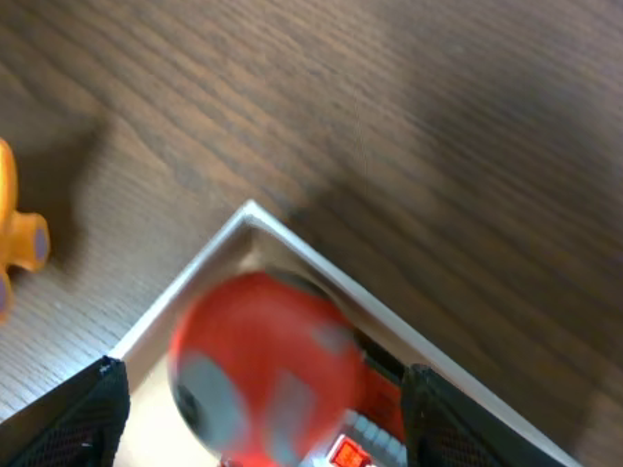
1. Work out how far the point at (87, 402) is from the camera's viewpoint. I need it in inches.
2.8 in
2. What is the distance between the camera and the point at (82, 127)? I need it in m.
0.218 m
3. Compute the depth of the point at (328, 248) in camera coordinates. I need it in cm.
22.4 cm
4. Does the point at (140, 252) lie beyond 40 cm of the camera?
no
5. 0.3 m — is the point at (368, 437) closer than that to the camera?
yes
